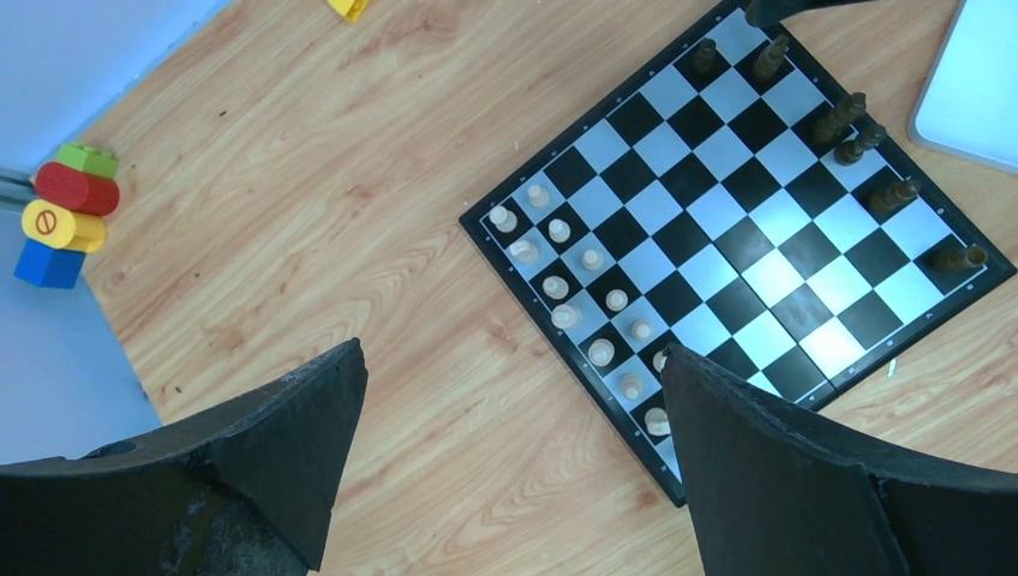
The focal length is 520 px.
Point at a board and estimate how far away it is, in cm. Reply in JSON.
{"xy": [720, 258], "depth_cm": 38.4}
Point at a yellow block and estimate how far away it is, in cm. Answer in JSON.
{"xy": [63, 225], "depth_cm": 48.4}
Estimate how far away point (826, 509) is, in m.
0.071
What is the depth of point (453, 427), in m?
0.435
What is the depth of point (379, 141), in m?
0.461
